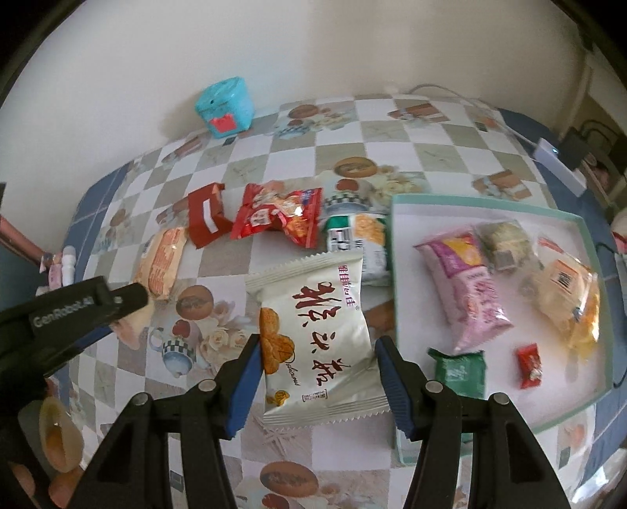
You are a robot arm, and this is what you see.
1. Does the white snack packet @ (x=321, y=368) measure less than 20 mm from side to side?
No.
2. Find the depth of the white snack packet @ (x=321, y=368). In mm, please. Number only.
105
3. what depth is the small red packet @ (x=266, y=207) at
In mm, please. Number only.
212
